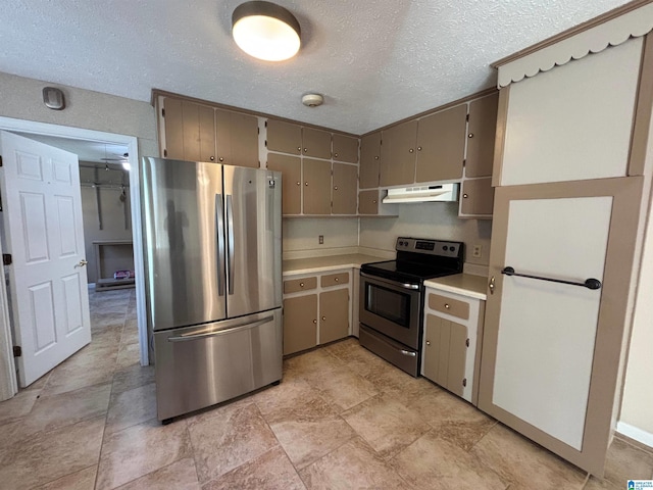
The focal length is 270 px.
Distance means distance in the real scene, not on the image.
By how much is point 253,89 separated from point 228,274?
147cm

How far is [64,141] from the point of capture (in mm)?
3562

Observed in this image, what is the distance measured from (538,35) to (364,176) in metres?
2.03

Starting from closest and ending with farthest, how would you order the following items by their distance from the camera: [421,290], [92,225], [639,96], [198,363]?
1. [639,96]
2. [198,363]
3. [421,290]
4. [92,225]

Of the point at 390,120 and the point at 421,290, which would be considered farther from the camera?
the point at 390,120

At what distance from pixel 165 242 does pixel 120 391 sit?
1.48 m

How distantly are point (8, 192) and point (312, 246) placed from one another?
274cm

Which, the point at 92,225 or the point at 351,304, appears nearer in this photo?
the point at 351,304

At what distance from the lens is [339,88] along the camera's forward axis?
2152 millimetres

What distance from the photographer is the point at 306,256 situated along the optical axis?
11.4 feet

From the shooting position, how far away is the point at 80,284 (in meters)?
3.01

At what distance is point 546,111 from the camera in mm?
1595

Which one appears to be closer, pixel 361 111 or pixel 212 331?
pixel 212 331

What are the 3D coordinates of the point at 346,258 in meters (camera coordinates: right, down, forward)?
(0.25, 0.17, 3.47)

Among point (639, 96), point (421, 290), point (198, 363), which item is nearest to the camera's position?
point (639, 96)

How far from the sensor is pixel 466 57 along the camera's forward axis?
170 cm

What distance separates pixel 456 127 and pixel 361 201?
1355 millimetres

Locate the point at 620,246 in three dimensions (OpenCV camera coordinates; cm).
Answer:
(146, 1, 136)

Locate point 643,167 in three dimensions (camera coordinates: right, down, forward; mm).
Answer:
(1492, -363, 1290)

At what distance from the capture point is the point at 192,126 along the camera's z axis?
7.74ft

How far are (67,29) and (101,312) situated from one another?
3.91 metres

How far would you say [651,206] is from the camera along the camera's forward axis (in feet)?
5.06

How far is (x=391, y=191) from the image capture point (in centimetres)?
301
